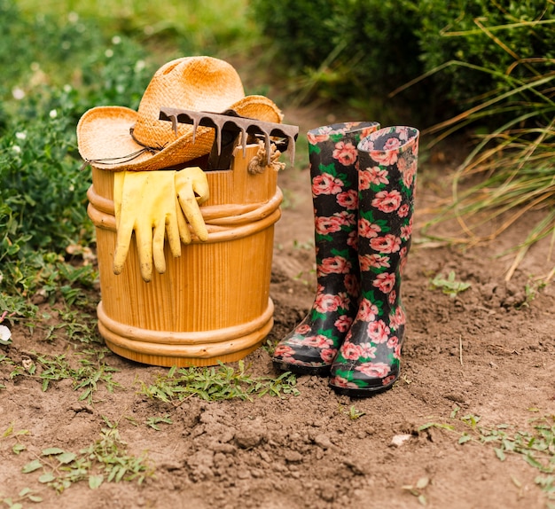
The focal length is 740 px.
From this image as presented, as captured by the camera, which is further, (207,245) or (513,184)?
(513,184)

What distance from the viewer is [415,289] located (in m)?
2.91

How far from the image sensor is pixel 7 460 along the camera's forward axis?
194cm

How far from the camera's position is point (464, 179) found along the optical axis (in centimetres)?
374

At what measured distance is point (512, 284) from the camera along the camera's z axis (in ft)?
9.23

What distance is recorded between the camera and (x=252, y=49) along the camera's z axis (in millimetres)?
5844

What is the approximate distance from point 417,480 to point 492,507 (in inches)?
7.4

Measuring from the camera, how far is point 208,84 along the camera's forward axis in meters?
2.30

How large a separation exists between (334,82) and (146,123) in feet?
8.84

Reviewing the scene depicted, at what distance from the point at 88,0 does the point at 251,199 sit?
208 inches

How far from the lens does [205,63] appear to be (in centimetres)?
226

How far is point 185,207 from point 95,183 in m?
0.38

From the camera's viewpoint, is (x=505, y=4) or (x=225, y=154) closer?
(x=225, y=154)

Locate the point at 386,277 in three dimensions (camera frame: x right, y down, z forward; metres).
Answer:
(0.33, 0.07, 2.22)

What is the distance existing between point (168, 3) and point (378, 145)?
4808 mm

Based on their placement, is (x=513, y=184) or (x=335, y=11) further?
(x=335, y=11)

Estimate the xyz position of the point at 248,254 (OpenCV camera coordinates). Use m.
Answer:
(-0.09, 0.00, 2.28)

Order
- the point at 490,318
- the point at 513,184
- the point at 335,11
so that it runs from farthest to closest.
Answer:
the point at 335,11 > the point at 513,184 > the point at 490,318

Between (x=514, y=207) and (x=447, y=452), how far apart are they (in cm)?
177

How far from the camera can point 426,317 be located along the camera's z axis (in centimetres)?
268

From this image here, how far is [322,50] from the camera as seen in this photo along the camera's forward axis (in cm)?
474

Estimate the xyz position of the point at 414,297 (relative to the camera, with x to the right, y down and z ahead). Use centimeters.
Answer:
(53, 17, 284)

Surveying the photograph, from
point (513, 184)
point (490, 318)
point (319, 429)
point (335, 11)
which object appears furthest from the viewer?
point (335, 11)
